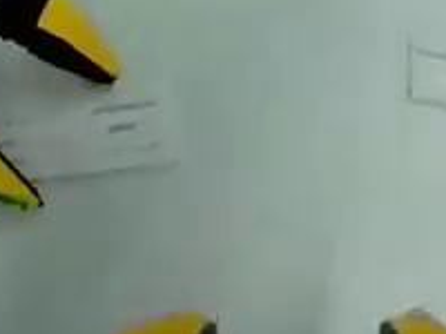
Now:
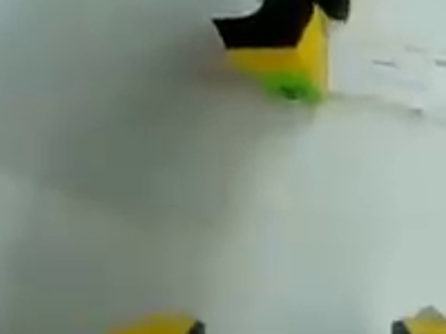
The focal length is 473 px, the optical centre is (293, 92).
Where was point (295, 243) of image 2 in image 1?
[289, 198]
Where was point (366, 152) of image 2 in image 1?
[356, 126]
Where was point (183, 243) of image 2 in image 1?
[193, 193]
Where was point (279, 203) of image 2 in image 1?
[278, 164]
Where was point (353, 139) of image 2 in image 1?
[345, 114]
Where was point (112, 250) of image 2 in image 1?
[130, 196]
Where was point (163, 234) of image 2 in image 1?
[176, 185]
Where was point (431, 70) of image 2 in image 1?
[418, 61]
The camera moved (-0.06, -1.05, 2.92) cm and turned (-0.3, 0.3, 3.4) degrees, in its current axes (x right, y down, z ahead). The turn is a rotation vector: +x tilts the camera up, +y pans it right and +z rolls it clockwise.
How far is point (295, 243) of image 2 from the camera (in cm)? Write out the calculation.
In image 1: (289, 198)
Lens distortion: too large to triangulate
Estimated depth ≈ 15.7 cm
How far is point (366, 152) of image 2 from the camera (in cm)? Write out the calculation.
In image 1: (356, 126)
Lens distortion: small
Corrected for the turn = (356, 126) rotated by (0.3, -0.3, -3.4) degrees = (355, 120)
Parallax in y = 120 − 152 = -32 px
Pixels from centre = 120 − 92 = 28 px
Depth = (focal length × move down − pixels from centre × move ahead) ÷ parallax = (473 × (-1.05) − 28 × 2.92) ÷ (-32) = (-496.65 − 81.76) ÷ (-32) = -578.41 ÷ (-32) = 18.1 cm
